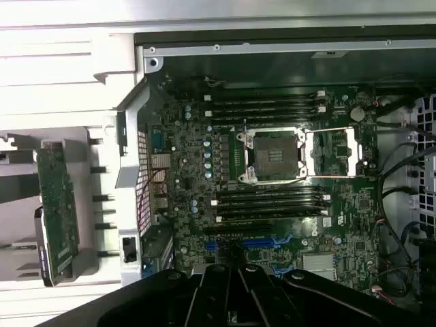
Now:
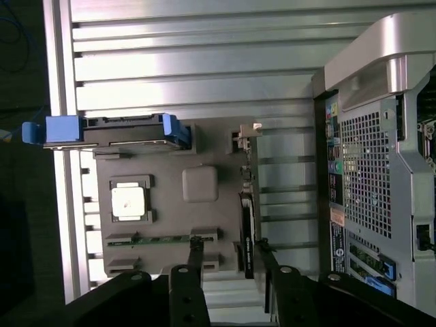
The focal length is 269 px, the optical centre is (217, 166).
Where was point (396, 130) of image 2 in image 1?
[118, 146]
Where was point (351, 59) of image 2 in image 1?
hidden
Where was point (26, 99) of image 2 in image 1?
out of view
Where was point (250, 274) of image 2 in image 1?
[48, 282]
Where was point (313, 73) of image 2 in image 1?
hidden
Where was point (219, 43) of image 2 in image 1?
[52, 54]
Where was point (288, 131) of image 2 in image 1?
hidden
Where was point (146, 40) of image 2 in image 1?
out of view
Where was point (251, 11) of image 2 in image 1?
[84, 22]
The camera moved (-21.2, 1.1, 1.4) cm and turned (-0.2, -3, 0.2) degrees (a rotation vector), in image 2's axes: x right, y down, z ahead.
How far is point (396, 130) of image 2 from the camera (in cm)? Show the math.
In image 1: (118, 146)
Lens distortion: small
Without the rotation = (118, 146) rotated by (0.2, 3, -0.2) degrees = (134, 146)
Parallax in x = 134 - 396 = -262 px
Pixels from centre = 134 - 217 = -83 px
Depth = (focal length * move right - pixels from centre * move ahead) / parallax = (269 * (-21.2) - (-83) * 1.4) / (-262) = (-5702.8 - (-116.2)) / (-262) = -5586.6 / (-262) = 21.3 cm
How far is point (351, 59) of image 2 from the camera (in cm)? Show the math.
In image 1: hidden, so can't triangulate
Depth: about 24.5 cm
